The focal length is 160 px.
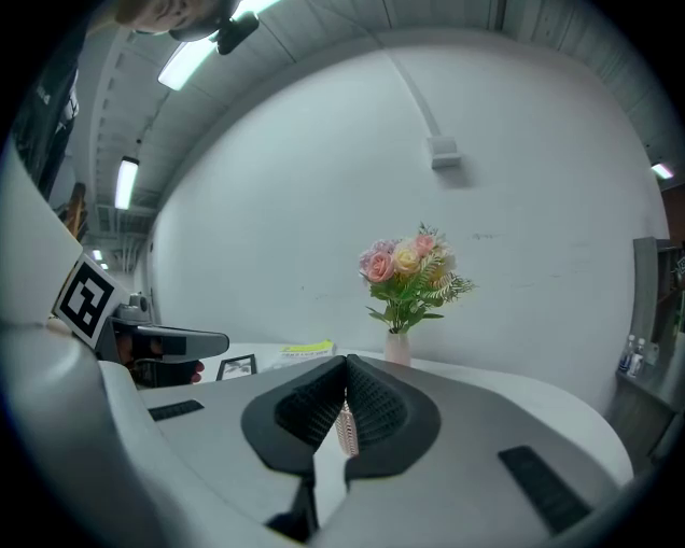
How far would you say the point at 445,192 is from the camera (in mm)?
411

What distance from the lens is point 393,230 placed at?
473 millimetres

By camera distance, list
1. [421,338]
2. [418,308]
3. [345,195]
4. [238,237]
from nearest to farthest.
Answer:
1. [418,308]
2. [421,338]
3. [345,195]
4. [238,237]

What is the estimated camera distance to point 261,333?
68.4 cm

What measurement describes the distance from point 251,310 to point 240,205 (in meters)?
0.542

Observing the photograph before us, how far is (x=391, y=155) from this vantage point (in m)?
0.465

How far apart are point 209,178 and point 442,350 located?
1.660m

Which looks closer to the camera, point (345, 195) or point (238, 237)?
point (345, 195)

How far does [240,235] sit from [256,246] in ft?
0.485

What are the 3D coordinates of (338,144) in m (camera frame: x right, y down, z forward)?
(-0.016, -0.498, 0.532)

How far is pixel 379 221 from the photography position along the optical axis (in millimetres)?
488

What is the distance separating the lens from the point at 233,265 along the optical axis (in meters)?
0.754

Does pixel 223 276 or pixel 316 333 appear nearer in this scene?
pixel 316 333

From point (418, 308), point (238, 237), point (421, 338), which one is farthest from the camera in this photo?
point (238, 237)

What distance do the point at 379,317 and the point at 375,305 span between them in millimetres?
177

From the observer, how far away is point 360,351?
0.504m

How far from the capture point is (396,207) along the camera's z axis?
46.7 cm

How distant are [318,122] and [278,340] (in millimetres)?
977

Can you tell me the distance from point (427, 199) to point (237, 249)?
0.848m

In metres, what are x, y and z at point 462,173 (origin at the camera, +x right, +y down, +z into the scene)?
(0.369, -0.310, 0.387)

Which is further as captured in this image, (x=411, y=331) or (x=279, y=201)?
(x=279, y=201)

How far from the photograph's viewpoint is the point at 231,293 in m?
0.767

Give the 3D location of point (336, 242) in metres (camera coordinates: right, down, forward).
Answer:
(-0.020, -0.105, 0.542)
